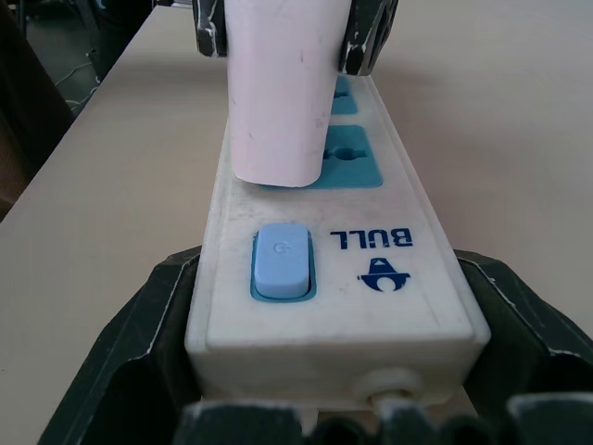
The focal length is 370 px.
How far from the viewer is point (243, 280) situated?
0.07 meters

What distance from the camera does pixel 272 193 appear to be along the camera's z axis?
0.09 meters

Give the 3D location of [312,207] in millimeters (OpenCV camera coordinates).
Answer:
(5, -4, 90)

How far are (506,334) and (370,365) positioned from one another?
0.03 m

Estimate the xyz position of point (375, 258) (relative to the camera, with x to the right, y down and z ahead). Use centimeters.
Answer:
(1.8, 0.8, 7.8)

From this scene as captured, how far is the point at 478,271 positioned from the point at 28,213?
0.555ft

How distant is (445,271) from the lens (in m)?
0.07

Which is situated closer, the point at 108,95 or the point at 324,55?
the point at 324,55

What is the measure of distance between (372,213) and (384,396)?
4.0 cm

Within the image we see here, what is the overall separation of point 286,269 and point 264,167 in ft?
0.09

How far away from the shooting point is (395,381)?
0.07 metres

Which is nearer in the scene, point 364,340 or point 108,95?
point 364,340

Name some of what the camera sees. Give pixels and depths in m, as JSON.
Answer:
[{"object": "blue switch", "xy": [280, 262], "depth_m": 0.074}, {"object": "strip", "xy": [337, 278], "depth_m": 0.074}, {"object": "blue socket", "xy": [351, 166], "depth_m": 0.102}, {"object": "charger", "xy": [278, 93], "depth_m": 0.081}]

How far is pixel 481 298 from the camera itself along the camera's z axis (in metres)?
0.07

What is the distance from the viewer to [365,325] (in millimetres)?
67

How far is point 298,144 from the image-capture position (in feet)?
0.28

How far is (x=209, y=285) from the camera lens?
73 millimetres

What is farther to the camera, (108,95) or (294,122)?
(108,95)
